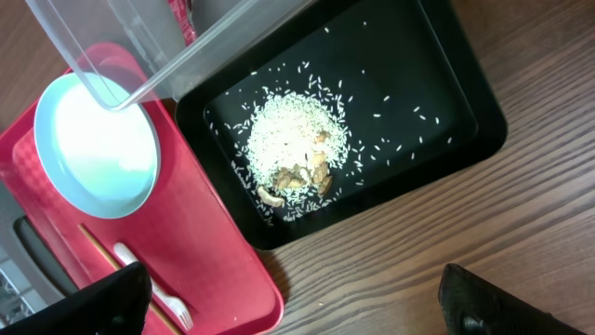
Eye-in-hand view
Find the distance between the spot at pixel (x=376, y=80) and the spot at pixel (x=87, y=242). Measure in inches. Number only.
18.0
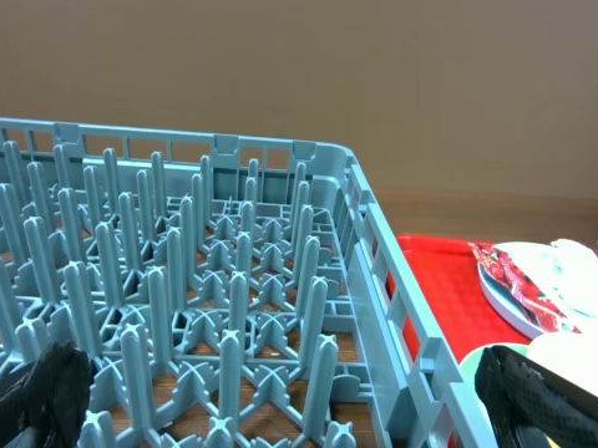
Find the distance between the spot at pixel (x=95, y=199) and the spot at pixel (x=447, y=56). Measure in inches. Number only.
19.2
